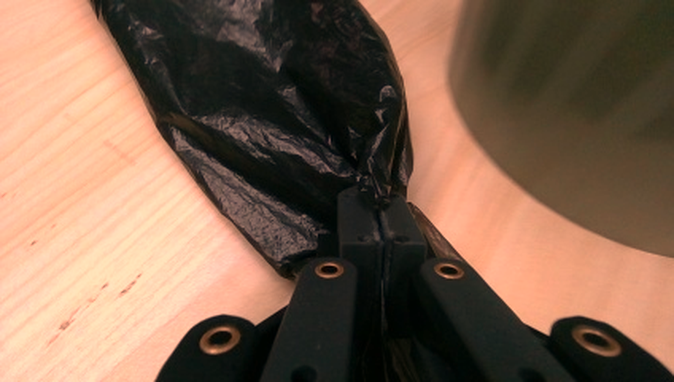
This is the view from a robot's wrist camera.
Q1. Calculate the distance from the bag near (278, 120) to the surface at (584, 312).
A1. Taking depth into account, the bag near (278, 120) and the surface at (584, 312) are 0.117 metres apart.

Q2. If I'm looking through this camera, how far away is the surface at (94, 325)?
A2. The distance from the camera to the surface at (94, 325) is 0.106 metres.

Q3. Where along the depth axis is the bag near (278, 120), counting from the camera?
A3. The distance between the lens and the bag near (278, 120) is 0.110 metres.

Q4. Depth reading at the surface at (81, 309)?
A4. Seen from the camera, the surface at (81, 309) lies at a depth of 0.109 metres.

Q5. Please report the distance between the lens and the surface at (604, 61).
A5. The surface at (604, 61) sits 0.085 metres from the camera.

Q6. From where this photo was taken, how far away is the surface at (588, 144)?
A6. The z-distance from the camera to the surface at (588, 144) is 0.101 metres.

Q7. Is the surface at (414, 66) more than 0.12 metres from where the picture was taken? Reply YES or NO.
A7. YES

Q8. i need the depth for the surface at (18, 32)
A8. The camera is separated from the surface at (18, 32) by 0.176 metres.

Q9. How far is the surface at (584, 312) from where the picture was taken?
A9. The surface at (584, 312) is at a depth of 0.112 metres.

